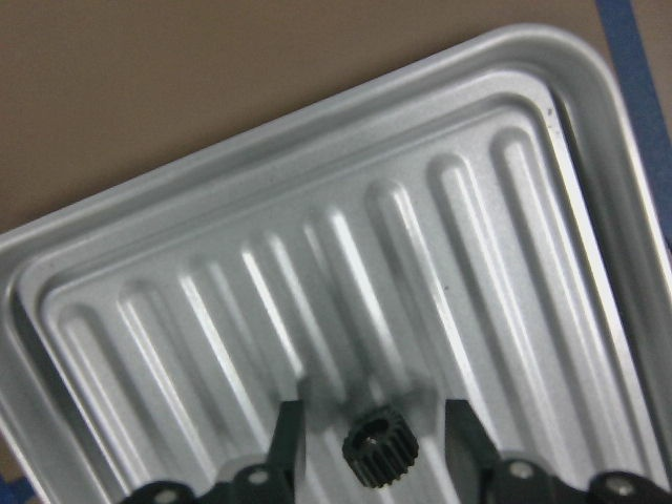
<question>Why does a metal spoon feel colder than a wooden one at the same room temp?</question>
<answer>Metal conducts heat away from your hand faster than wood does.</answer>
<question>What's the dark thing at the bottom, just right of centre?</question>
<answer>A small black toothed gear</answer>
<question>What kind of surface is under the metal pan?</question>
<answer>Flat brown surface with blue strips</answer>
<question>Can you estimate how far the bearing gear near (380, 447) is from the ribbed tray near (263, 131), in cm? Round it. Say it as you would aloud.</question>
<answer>ten centimetres</answer>
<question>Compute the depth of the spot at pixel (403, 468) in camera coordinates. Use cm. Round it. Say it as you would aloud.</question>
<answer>fourteen centimetres</answer>
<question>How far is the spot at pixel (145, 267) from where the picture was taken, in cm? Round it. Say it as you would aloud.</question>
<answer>fifteen centimetres</answer>
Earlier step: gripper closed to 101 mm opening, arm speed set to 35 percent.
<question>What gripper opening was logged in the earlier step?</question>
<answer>101 mm</answer>
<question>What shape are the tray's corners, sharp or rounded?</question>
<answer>Rounded</answer>
